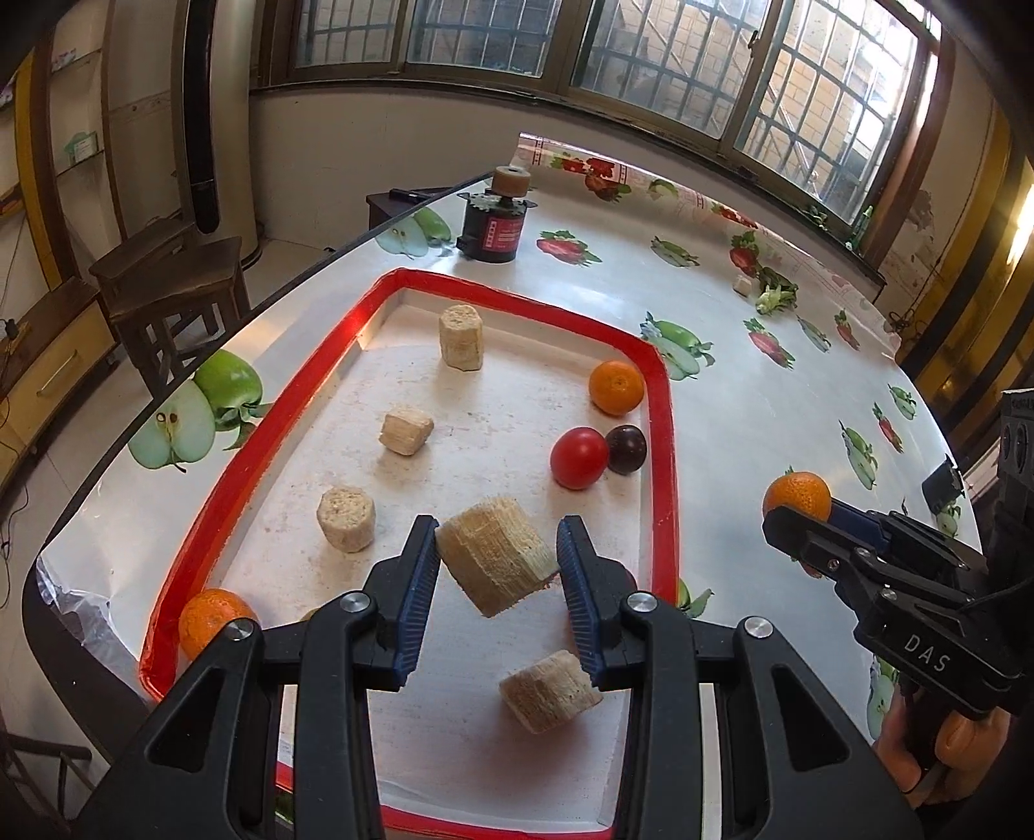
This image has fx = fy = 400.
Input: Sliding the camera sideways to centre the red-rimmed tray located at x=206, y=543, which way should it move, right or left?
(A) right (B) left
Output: B
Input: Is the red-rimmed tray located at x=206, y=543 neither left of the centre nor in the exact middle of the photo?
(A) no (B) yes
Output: A
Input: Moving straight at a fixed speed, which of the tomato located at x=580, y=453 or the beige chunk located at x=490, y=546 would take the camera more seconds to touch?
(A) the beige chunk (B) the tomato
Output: B
